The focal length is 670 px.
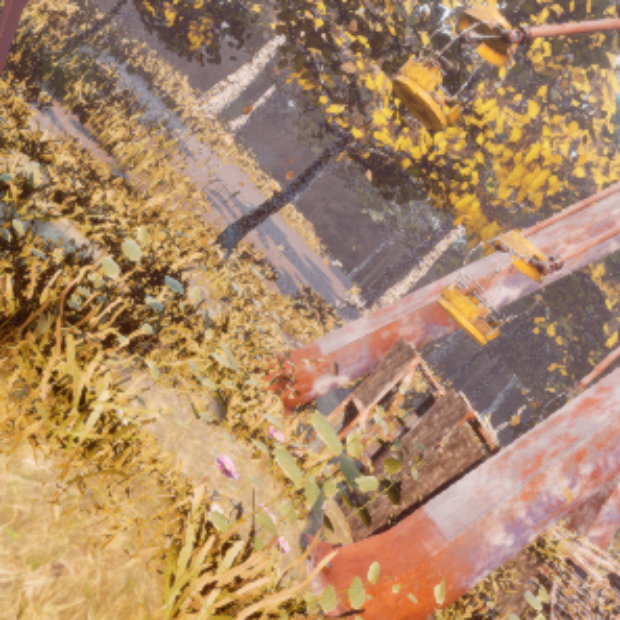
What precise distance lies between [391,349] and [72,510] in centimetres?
1393

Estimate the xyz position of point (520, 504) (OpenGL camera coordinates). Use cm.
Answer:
(406, -358, -1299)

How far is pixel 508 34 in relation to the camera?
1308 centimetres

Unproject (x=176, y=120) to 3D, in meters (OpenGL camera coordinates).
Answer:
(-8.69, 12.81, -44.07)

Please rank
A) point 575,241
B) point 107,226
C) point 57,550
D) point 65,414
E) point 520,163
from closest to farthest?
point 57,550 → point 65,414 → point 107,226 → point 575,241 → point 520,163

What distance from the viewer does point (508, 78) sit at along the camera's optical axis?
42766mm

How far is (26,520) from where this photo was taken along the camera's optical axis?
23.5ft

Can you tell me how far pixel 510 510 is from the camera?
1296 cm

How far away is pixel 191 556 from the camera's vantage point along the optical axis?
7.92m

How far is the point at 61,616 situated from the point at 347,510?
9886 millimetres

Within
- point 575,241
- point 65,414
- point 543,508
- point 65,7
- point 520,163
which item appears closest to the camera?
point 65,414

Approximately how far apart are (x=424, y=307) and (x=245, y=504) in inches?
363

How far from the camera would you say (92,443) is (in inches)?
335

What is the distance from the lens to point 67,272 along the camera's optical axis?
1290 centimetres

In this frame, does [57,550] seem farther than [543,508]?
No

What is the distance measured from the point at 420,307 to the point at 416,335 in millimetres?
815

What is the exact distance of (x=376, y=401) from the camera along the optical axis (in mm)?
18026

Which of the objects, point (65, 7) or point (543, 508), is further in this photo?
point (65, 7)

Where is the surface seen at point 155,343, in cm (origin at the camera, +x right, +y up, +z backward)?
(-304, -56, -1424)

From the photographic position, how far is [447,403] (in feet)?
51.9

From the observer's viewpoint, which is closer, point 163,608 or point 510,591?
point 163,608

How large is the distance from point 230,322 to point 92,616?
14522mm

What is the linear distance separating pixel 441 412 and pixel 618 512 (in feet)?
44.4
